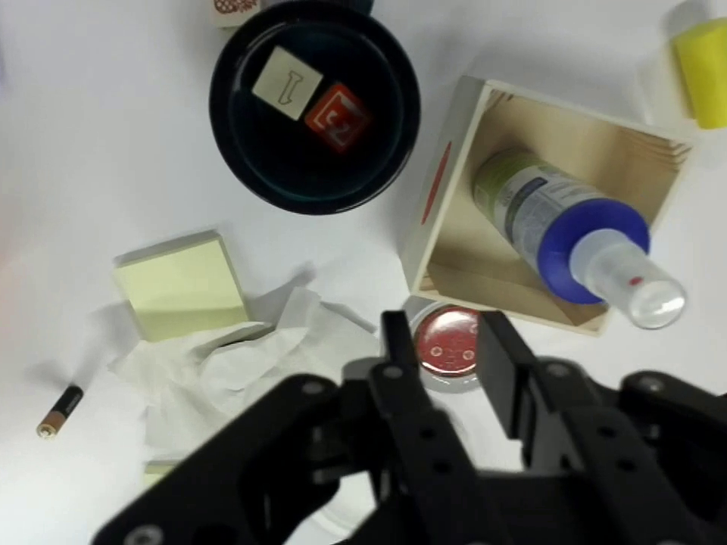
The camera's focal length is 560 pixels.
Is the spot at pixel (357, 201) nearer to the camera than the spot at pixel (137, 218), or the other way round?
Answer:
The spot at pixel (357, 201) is closest.
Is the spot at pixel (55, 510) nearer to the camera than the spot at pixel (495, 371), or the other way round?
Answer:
The spot at pixel (495, 371) is closest.
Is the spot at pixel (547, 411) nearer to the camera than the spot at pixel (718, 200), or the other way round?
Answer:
The spot at pixel (547, 411) is closest.
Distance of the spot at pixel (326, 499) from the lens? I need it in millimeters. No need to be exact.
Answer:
About 124 millimetres.
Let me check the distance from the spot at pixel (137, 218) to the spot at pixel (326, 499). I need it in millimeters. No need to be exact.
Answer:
It's about 315 millimetres.
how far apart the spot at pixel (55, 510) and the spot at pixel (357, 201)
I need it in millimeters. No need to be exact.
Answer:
They're about 418 millimetres apart.
